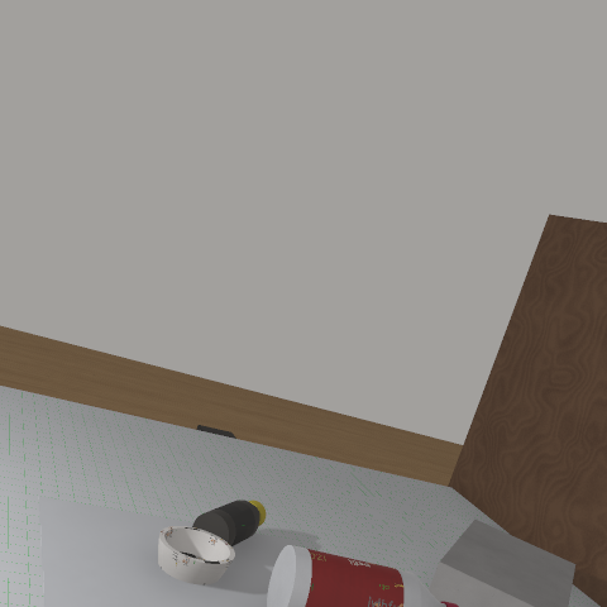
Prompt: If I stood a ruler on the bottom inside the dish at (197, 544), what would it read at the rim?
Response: Around 2 centimetres.

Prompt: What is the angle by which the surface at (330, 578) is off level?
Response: Around 43°.

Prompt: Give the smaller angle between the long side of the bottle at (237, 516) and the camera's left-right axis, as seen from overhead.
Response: Around 67°.

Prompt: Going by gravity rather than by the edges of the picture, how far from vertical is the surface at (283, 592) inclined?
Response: Around 0°.

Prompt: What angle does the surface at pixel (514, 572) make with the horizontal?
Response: Around 0°.

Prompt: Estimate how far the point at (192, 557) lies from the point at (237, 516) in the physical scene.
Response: Around 6 centimetres.

